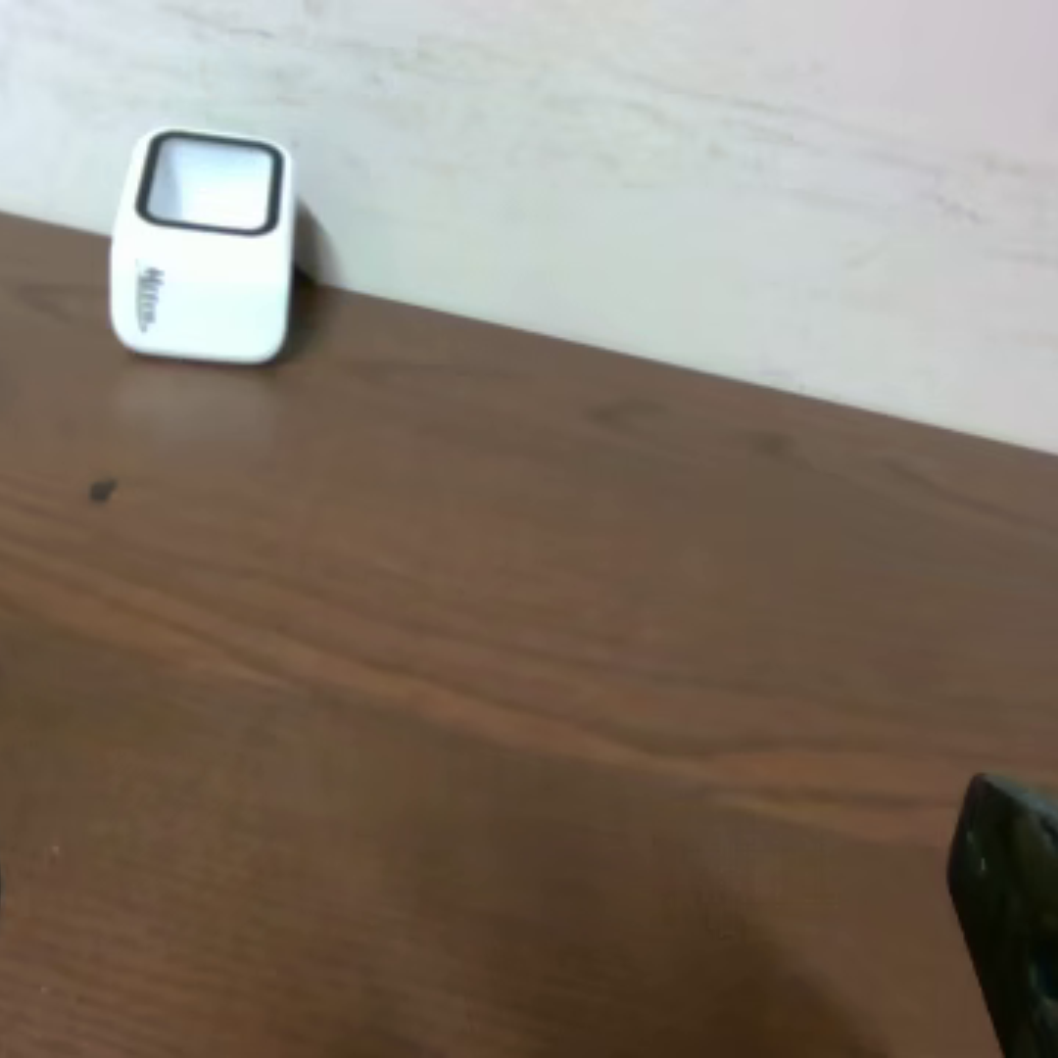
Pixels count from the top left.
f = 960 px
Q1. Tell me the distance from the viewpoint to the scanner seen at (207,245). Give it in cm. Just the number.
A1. 46.7

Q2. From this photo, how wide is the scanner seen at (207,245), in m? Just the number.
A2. 0.086

